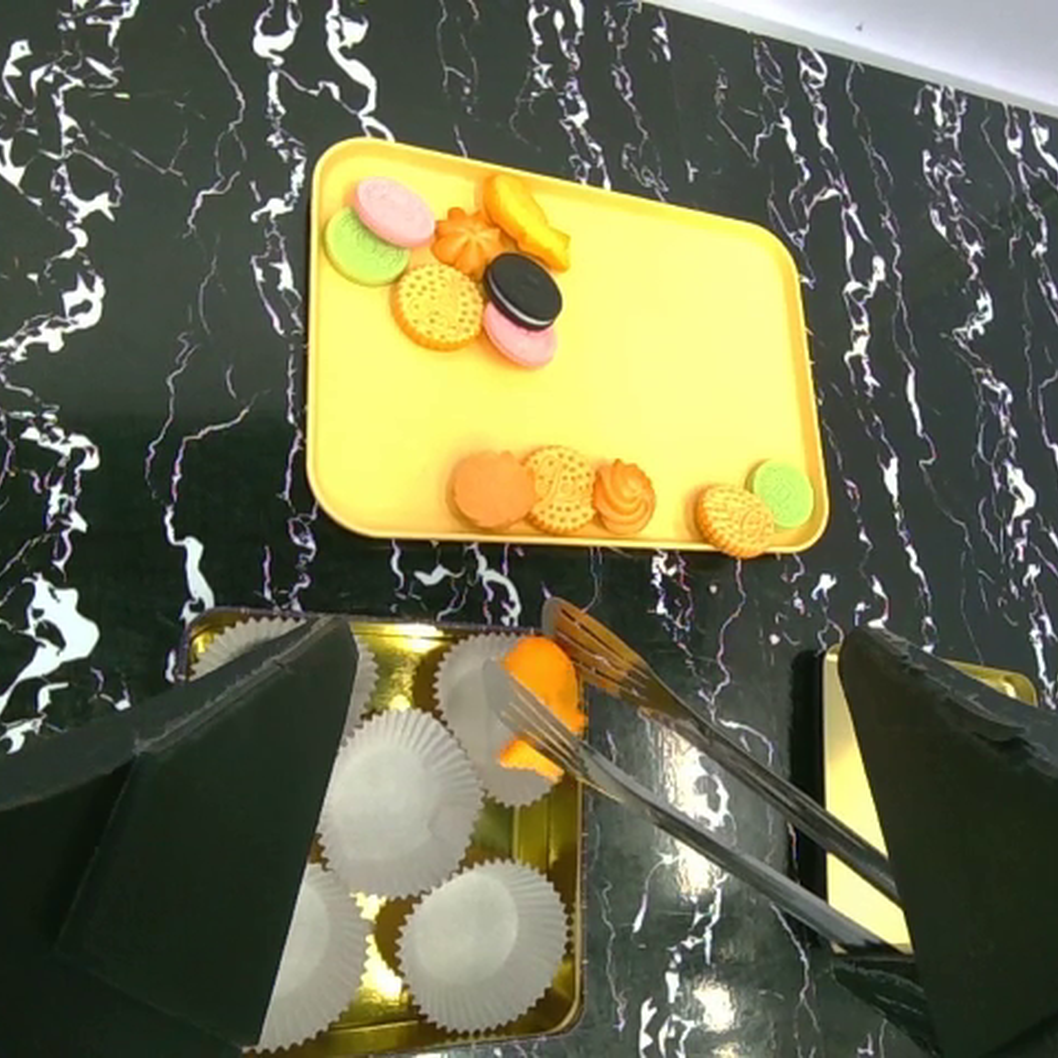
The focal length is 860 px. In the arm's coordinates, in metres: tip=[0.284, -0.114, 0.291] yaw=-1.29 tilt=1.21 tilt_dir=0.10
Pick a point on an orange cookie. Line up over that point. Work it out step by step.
Orange cookie: pixel (558, 512)
Where the gripper would land: (343, 741)
Gap right in the image: about 0.096 m
Gap up in the image: about 0.120 m
Image right, in the arm's axes = (cos(yaw), sin(yaw)) = (cos(-1.29), sin(-1.29)) = (0.277, -0.961)
Image up, in the arm's axes = (-sin(yaw), cos(yaw)) = (0.961, 0.277)
Move = gap right * image right + gap up * image up = 0.096 * (0.277, -0.961) + 0.120 * (0.961, 0.277) = (0.142, -0.059) m
Target = tip + move = (0.284, -0.114) + (0.142, -0.059) = (0.426, -0.173) m
Length of the move = sqrt(0.142^2 + (-0.059)^2) = 0.154 m
Already lined up (within 0.02 m)? 0.154 >= 0.02, so no
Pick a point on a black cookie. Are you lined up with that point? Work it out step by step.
Black cookie: pixel (521, 285)
Where the gripper would land: (343, 741)
Gap right in the image: about 0.065 m
Gap up in the image: about 0.241 m
Image right, in the arm's axes = (cos(yaw), sin(yaw)) = (cos(-1.29), sin(-1.29)) = (0.277, -0.961)
Image up, in the arm's axes = (-sin(yaw), cos(yaw)) = (0.961, 0.277)
Move = gap right * image right + gap up * image up = 0.065 * (0.277, -0.961) + 0.241 * (0.961, 0.277) = (0.250, 0.004) m
Target = tip + move = (0.284, -0.114) + (0.250, 0.004) = (0.534, -0.110) m
Length of the move = sqrt(0.250^2 + 0.004^2) = 0.250 m
Lined up (within 0.02 m)? 0.250 >= 0.02, so no
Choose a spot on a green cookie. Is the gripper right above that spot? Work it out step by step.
Green cookie: pixel (364, 258)
Where the gripper would land: (343, 741)
Gap right in the image: about -0.015 m (as if seen from straight overhead; perspective puts the point's pixel right of the landing spot)
Gap up in the image: about 0.243 m
Image right, in the arm's axes = (cos(yaw), sin(yaw)) = (cos(-1.29), sin(-1.29)) = (0.277, -0.961)
Image up, in the arm's axes = (-sin(yaw), cos(yaw)) = (0.961, 0.277)
Move = gap right * image right + gap up * image up = -0.015 * (0.277, -0.961) + 0.243 * (0.961, 0.277) = (0.229, 0.082) m
Target = tip + move = (0.284, -0.114) + (0.229, 0.082) = (0.513, -0.032) m
Length of the move = sqrt(0.229^2 + 0.082^2) = 0.243 m
Lined up (within 0.02 m)? 0.243 >= 0.02, so no
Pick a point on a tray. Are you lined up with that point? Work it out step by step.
Tray: pixel (677, 375)
Where the gripper would land: (343, 741)
Gap right in the image: about 0.174 m
Gap up in the image: about 0.221 m
Image right, in the arm's axes = (cos(yaw), sin(yaw)) = (cos(-1.29), sin(-1.29)) = (0.277, -0.961)
Image up, in the arm's axes = (-sin(yaw), cos(yaw)) = (0.961, 0.277)
Move = gap right * image right + gap up * image up = 0.174 * (0.277, -0.961) + 0.221 * (0.961, 0.277) = (0.261, -0.106) m
Target = tip + move = (0.284, -0.114) + (0.261, -0.106) = (0.545, -0.220) m
Length of the move = sqrt(0.261^2 + (-0.106)^2) = 0.282 m
Lined up (within 0.02 m)? 0.282 >= 0.02, so no
